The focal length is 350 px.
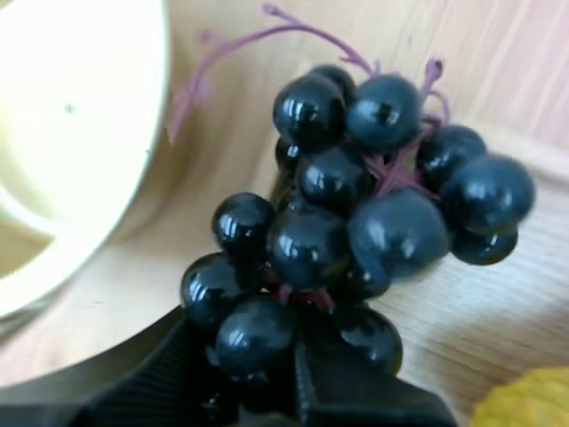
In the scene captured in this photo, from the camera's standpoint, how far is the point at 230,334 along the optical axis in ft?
0.280

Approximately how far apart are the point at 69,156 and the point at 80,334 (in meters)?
0.091

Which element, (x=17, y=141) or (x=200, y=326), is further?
(x=17, y=141)

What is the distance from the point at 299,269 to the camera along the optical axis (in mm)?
87

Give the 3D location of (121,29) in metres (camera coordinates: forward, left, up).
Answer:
(0.160, 0.078, 0.087)

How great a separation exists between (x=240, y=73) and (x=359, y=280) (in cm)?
11.1

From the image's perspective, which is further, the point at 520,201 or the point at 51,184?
the point at 51,184

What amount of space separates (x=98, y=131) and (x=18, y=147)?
0.047 metres

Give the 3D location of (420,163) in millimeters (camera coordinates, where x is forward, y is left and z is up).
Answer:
(100, -38, 16)

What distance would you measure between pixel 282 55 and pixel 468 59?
0.253ft

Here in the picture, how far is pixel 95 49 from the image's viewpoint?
163 mm

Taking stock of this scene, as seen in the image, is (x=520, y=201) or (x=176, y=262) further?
(x=176, y=262)

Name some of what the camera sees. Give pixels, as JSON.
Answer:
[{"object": "grapes", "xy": [356, 214]}]

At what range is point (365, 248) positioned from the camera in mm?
84

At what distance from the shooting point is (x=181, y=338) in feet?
0.299

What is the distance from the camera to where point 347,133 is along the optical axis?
10.1cm

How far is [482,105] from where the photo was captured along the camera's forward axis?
0.138 m

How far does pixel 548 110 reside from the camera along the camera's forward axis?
134 mm
